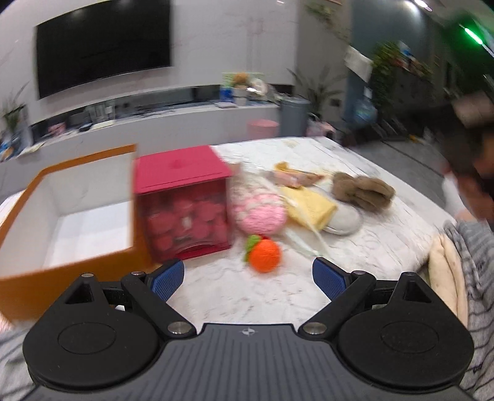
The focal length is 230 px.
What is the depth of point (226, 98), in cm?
188.9
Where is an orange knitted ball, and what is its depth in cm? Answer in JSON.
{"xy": [264, 255], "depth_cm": 28.5}
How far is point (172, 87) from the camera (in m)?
1.671
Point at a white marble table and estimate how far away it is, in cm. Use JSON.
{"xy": [371, 234], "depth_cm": 35.6}
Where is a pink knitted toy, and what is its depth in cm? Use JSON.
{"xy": [258, 209], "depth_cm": 33.4}
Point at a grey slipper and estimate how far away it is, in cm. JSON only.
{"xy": [343, 220], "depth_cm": 36.2}
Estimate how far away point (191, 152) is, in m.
0.335
